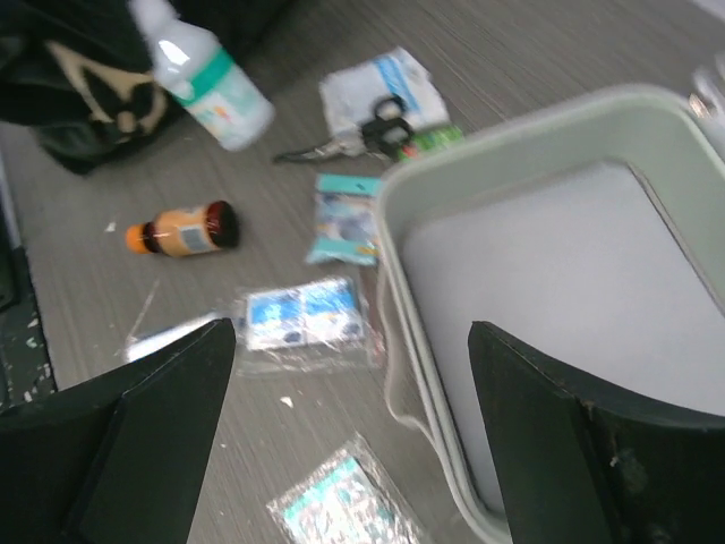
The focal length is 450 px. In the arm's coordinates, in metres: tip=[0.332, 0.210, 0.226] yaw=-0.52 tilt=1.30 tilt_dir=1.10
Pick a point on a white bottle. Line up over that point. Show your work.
White bottle: pixel (193, 67)
Going straight down, the gripper lands at: (401, 412)
Gap right in the image ≈ -0.104 m
Gap up in the image ≈ 0.181 m
Image right, in the arm's axes = (cos(yaw), sin(yaw)) = (cos(-0.52), sin(-0.52)) = (0.868, -0.497)
Image up, in the arm's axes = (-sin(yaw), cos(yaw)) = (0.497, 0.868)
Move = gap right · image right + gap up · image up = -0.104 · (0.868, -0.497) + 0.181 · (0.497, 0.868) = (0.000, 0.209) m
New position = tip + move = (0.332, 0.210) + (0.000, 0.209) = (0.332, 0.419) m
Distance to move = √(0.000² + 0.209²) = 0.209 m
Lined up already (within 0.02 m)? 0.209 ≥ 0.02, so no
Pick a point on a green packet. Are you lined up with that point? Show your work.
Green packet: pixel (438, 138)
Going straight down, the gripper lands at: (401, 412)
Gap right in the image ≈ 0.046 m
Gap up in the image ≈ 0.236 m
Image right, in the arm's axes = (cos(yaw), sin(yaw)) = (cos(-0.52), sin(-0.52)) = (0.868, -0.497)
Image up, in the arm's axes = (-sin(yaw), cos(yaw)) = (0.497, 0.868)
Move = gap right · image right + gap up · image up = 0.046 · (0.868, -0.497) + 0.236 · (0.497, 0.868) = (0.157, 0.182) m
New position = tip + move = (0.332, 0.210) + (0.157, 0.182) = (0.489, 0.392) m
Distance to move = √(0.157² + 0.182²) = 0.240 m
Lined up (within 0.02 m)? 0.240 ≥ 0.02, so no
